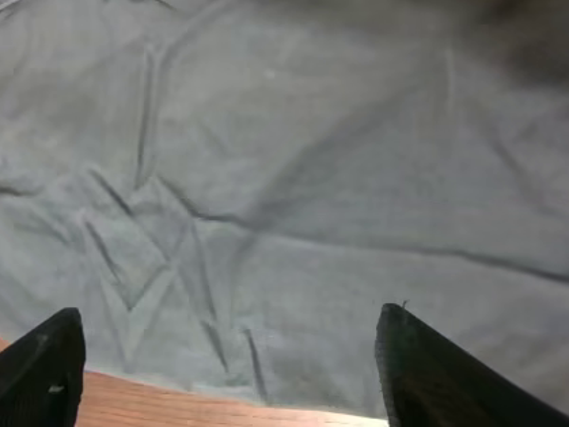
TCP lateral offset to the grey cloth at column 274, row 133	Right by 2.2 centimetres
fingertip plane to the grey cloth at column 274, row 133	12.4 centimetres
